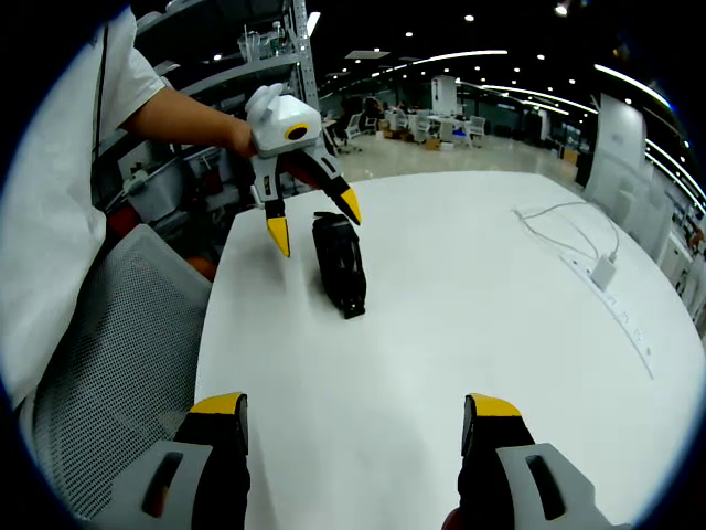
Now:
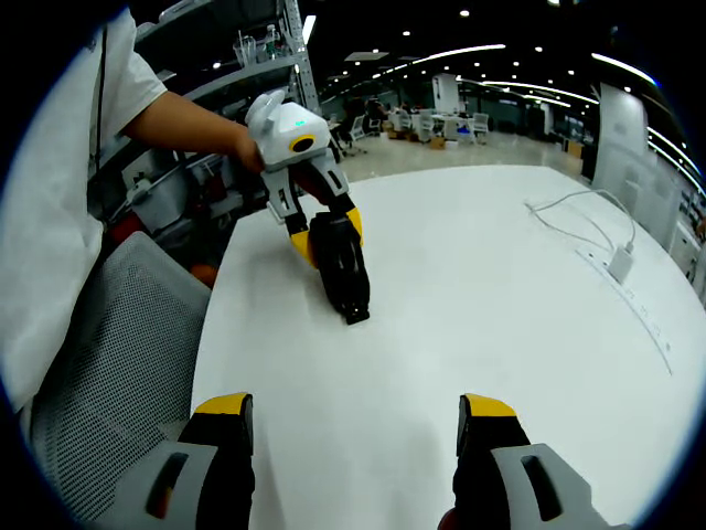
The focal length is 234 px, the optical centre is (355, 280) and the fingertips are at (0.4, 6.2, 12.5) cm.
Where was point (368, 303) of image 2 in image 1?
[364, 299]
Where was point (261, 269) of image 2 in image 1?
[260, 265]
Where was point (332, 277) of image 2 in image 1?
[332, 275]
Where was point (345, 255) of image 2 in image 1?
[346, 257]
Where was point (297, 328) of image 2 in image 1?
[294, 325]
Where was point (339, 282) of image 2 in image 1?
[338, 279]
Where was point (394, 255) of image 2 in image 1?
[389, 256]
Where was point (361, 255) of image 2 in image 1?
[359, 256]
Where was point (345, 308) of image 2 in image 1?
[344, 304]
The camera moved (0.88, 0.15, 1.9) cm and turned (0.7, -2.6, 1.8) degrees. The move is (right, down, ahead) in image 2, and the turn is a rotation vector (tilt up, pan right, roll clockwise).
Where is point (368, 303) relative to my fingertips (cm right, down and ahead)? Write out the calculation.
Match in image 1: (364, 299)
Lens distortion: small
Without the rotation = (364, 299) rotated by (-0.7, 2.6, -1.8) degrees = (375, 301)
Shift in x = 375 - 368 = 7 px, too small to triangulate
Estimated depth ~ 23.6 cm
Right of the camera = (x - centre x) * depth / focal length = (368 - 355) * 23.6 / 234 = 1.3 cm
Down from the camera = (y - centre y) * depth / focal length = (303 - 280) * 23.6 / 234 = 2.3 cm
From the fingertips = (right, down, depth) - fingertips = (1.3, 2.3, 23.6) - (0.4, 6.2, 12.5) = (0.9, -3.9, 11.1) cm
Would closing now pinch that exact spot? no
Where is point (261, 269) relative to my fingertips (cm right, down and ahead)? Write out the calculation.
Match in image 1: (260, 265)
Lens distortion: too large to triangulate
Estimated depth ~ 33.2 cm
Right of the camera ~ -14.1 cm
Down from the camera ~ -1.6 cm
From the fingertips = (right, down, depth) - fingertips = (-14.1, -1.6, 33.2) - (0.4, 6.2, 12.5) = (-14.5, -7.8, 20.7) cm
Would closing now pinch that exact spot? no
